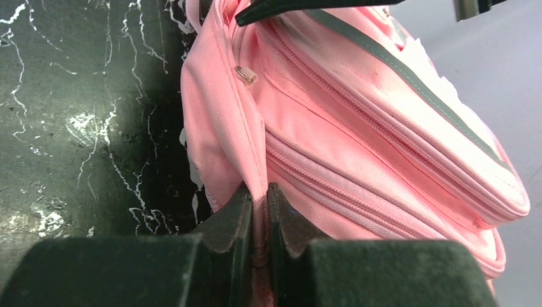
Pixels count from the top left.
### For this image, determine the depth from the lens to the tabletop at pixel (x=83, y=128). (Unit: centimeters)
Around 15.8 cm

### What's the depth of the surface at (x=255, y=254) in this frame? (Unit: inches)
Around 4.2 in

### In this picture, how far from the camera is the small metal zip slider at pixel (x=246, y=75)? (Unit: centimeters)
Around 12.4 cm

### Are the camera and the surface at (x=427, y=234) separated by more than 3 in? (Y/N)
Y

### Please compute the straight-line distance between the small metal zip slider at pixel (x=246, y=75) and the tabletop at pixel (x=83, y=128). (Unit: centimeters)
Around 10.5 cm

